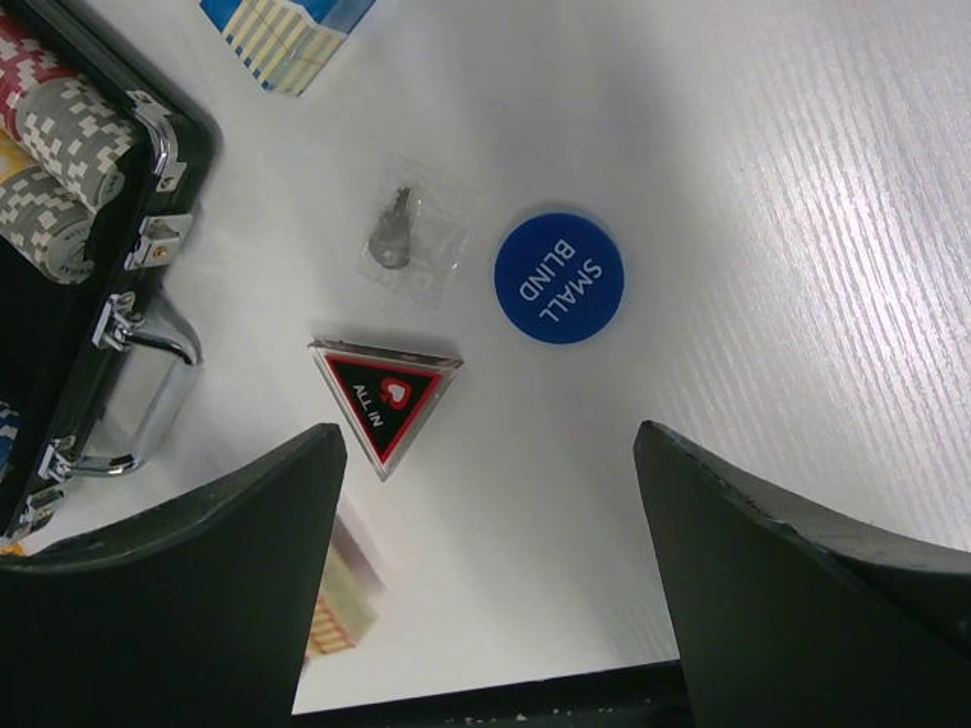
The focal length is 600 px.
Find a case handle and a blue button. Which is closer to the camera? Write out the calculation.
Case handle: pixel (123, 329), depth: about 26.4 cm
Blue button: pixel (557, 266), depth: about 21.8 cm
Depths: 21.8 < 26.4
Closer: blue button
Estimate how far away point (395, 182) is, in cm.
23.1
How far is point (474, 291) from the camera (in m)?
0.235
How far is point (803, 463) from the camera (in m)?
0.215
